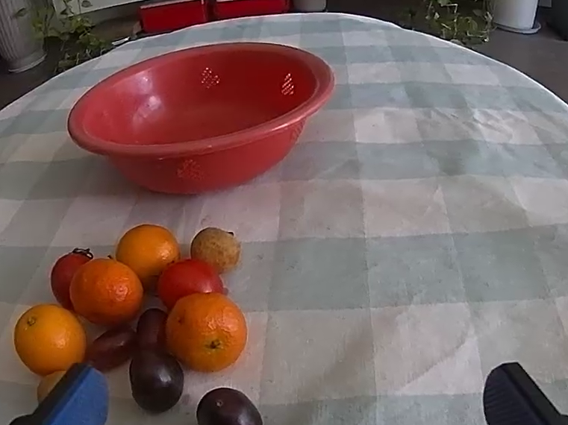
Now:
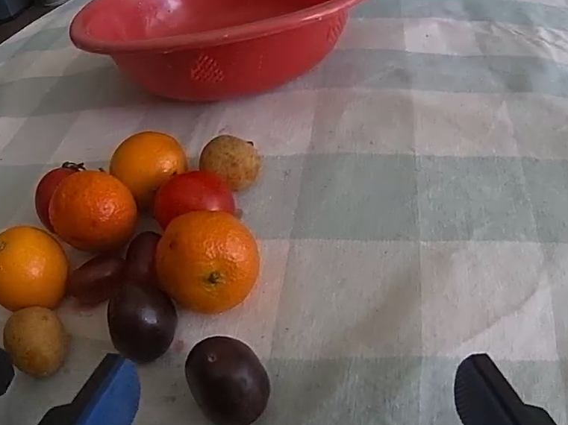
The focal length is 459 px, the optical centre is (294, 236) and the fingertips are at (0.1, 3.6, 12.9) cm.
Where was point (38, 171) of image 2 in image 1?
[45, 254]
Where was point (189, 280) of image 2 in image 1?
[195, 347]
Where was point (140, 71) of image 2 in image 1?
[132, 169]
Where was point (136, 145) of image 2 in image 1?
[137, 236]
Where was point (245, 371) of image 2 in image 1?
[244, 413]
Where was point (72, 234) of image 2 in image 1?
[91, 311]
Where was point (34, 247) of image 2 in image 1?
[61, 322]
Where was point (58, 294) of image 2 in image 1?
[79, 360]
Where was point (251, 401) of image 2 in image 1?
out of view
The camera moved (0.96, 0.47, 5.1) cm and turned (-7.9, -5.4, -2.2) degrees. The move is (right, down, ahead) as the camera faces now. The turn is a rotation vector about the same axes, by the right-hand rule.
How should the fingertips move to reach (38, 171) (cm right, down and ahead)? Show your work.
Same point in image 1: (45, 254)
Lens distortion: large, but it has little effect on this depth
With the camera's turn undone = (45, 254) rotated by (7.9, 5.4, 2.2) degrees = (98, 183)
Disparity in x = 98 - 38 = 60 px
Pixels from centre = 98 - 294 = -196 px
Depth = (focal length * move right - pixels from centre * move ahead) / disparity = (459 * 0.96 - (-196) * 5.1) / 60 = (440.64 - (-999.6)) / 60 = 1440.24 / 60 = 24.0 cm
Right of the camera ≈ -15.2 cm
Down from the camera ≈ -3.9 cm
Offset = (right, down, depth) - fingertips = (-15.2, -3.9, 24.0) - (0.1, 3.6, 12.9) = (-15.3, -7.5, 11.1) cm
Between the fingers? no
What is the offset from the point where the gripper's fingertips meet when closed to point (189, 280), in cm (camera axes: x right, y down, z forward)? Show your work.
Same point in image 1: (195, 347)
Lens distortion: small
With the camera's turn undone = (195, 347) rotated by (7.9, 5.4, 2.2) degrees = (238, 278)
Disparity in x = 238 - 189 = 49 px
Pixels from centre = 238 - 294 = -56 px
Depth = (focal length * move right - pixels from centre * move ahead) / disparity = (459 * 0.96 - (-56) * 5.1) / 49 = (440.64 - (-285.6)) / 49 = 726.24 / 49 = 14.8 cm
Right of the camera = (x - centre x) * depth / focal length = (189 - 294) * 14.8 / 459 = -3.4 cm
Down from the camera = (y - centre y) * depth / focal length = (280 - 236) * 14.8 / 459 = 1.4 cm
Offset = (right, down, depth) - fingertips = (-3.4, 1.4, 14.8) - (0.1, 3.6, 12.9) = (-3.5, -2.2, 1.9) cm
Between the fingers? no
